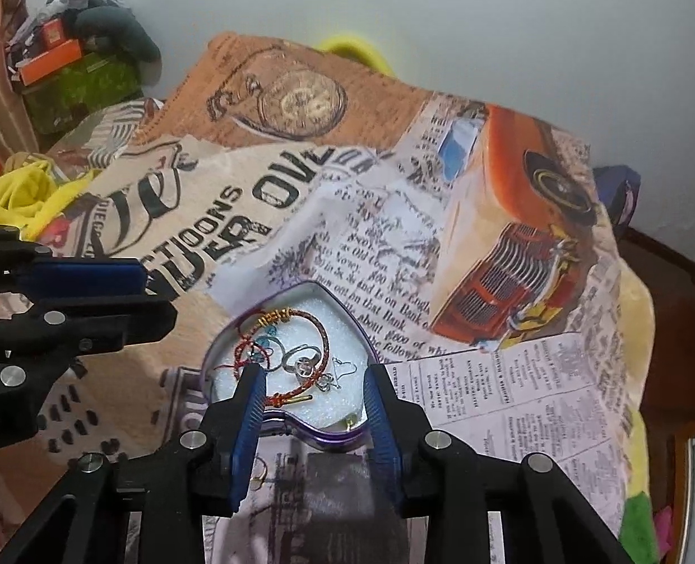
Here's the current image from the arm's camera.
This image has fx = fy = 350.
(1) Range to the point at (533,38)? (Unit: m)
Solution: 0.853 meters
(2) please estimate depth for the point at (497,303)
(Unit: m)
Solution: 0.256 meters
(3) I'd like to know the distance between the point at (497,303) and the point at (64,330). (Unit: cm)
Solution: 26.9 centimeters
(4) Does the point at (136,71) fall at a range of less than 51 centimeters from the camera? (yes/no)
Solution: no
